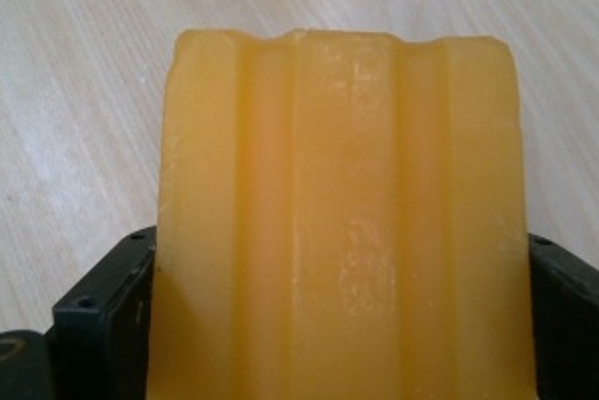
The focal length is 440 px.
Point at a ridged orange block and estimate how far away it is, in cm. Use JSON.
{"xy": [344, 248], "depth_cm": 7.8}
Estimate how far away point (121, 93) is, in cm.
15.4
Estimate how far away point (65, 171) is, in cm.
14.9
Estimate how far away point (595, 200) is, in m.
0.153
